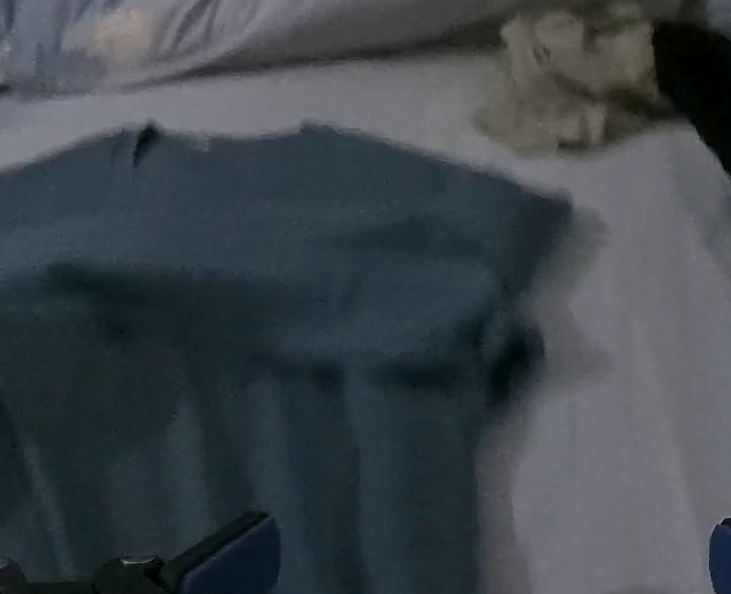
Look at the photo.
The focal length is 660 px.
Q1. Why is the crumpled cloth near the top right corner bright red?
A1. The crumpled cloth near the top right is not bright red; it is a pale beige.

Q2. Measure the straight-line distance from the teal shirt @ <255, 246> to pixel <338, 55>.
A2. 37.0 cm.

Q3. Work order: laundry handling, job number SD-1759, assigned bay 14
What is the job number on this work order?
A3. SD-1759

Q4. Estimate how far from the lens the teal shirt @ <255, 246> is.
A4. 38.6 cm.

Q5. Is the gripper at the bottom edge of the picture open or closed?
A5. It is open

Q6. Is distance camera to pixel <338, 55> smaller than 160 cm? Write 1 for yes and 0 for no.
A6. 1

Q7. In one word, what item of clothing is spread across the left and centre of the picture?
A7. Shirt

